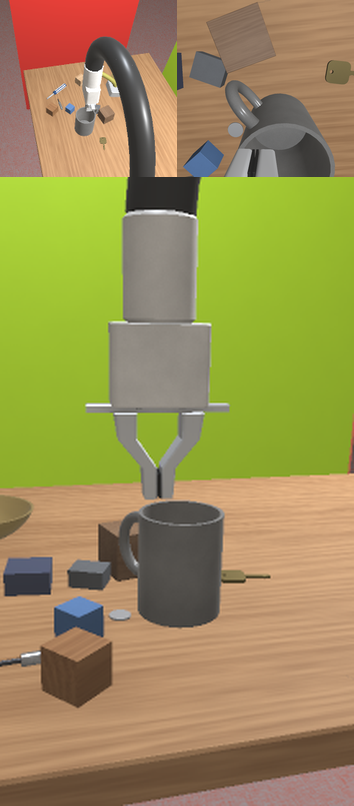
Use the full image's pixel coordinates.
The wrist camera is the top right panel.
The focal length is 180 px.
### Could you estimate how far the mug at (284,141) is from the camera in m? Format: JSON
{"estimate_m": 0.210}

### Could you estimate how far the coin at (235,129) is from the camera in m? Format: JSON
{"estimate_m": 0.211}

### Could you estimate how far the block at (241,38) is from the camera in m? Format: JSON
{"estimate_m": 0.149}

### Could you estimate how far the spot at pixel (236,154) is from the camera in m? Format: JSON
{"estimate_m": 0.104}

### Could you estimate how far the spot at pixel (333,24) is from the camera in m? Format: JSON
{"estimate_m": 0.186}

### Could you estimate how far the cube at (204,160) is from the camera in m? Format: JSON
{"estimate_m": 0.193}

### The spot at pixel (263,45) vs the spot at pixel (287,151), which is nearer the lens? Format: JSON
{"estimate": "spot at pixel (263,45)"}

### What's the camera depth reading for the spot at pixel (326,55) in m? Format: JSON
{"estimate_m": 0.192}

